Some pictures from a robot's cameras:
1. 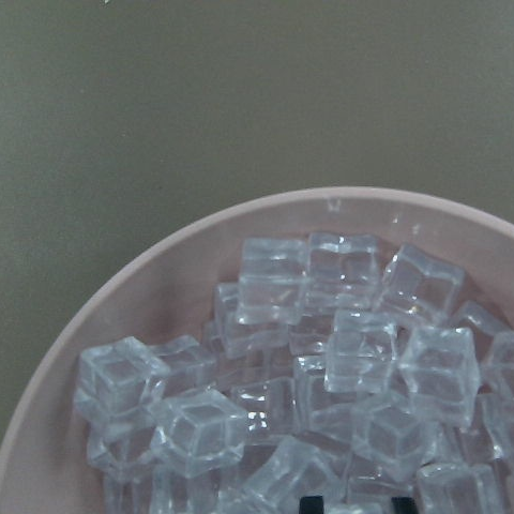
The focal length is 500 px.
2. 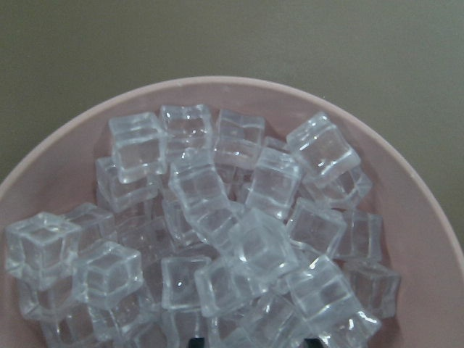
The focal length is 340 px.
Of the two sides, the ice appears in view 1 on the right.
